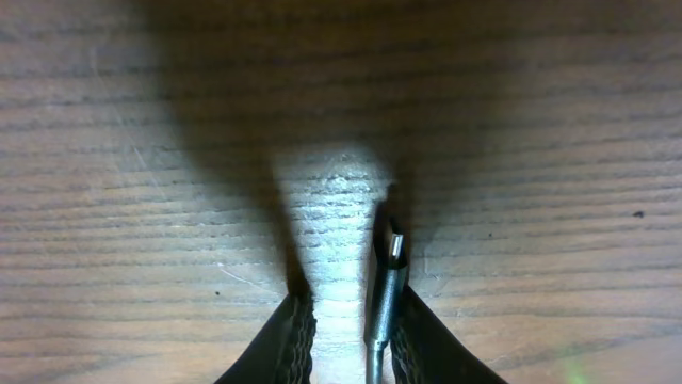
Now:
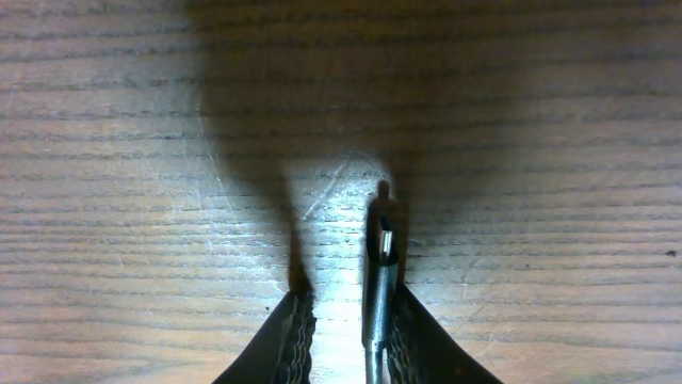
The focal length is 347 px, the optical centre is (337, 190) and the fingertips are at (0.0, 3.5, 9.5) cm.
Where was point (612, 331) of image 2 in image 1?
[581, 299]
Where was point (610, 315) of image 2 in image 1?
[578, 283]
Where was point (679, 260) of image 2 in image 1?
[646, 222]
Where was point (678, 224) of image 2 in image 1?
[645, 182]
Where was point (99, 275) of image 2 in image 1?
[25, 267]
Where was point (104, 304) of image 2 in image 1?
[39, 298]
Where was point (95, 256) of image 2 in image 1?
[16, 246]
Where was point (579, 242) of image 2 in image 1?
[543, 207]
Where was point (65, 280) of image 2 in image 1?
out of view
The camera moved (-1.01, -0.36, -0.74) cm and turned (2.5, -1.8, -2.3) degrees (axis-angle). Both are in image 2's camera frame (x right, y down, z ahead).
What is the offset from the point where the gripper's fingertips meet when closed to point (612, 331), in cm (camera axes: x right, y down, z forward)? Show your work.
Match in image 1: (581, 299)
Lens distortion: small, but the shift is too small to rely on once the turn is undone
Depth: about 10.4 cm
Right of the camera = (x - centre x) * depth / focal length = (612 - 337) * 10.4 / 347 = 8.2 cm
Down from the camera = (y - centre y) * depth / focal length = (331 - 190) * 10.4 / 347 = 4.2 cm
Offset = (right, down, depth) - fingertips = (8.2, 4.2, 10.4) - (0.0, 3.5, 9.5) = (8.2, 0.7, 0.9) cm
Between the fingers? no
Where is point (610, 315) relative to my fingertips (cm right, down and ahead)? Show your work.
Match in image 1: (578, 283)
Lens distortion: small
Without the rotation = (578, 283) rotated by (-2.5, 1.8, 2.3) degrees = (594, 312)
Disparity in x = 594 - 610 = -16 px
Pixels from centre = 594 - 337 = 257 px
Depth = (focal length * move right - pixels from centre * move ahead) / disparity = (347 * (-1.01) - 257 * (-0.74)) / (-16) = (-350.47 - (-190.18)) / (-16) = -160.29 / (-16) = 10.0 cm
Right of the camera: about 8.0 cm
Down from the camera: about 3.7 cm
Offset = (right, down, depth) - fingertips = (8.0, 3.7, 10.0) - (0.0, 3.5, 9.5) = (8.0, 0.2, 0.5) cm
Between the fingers? no
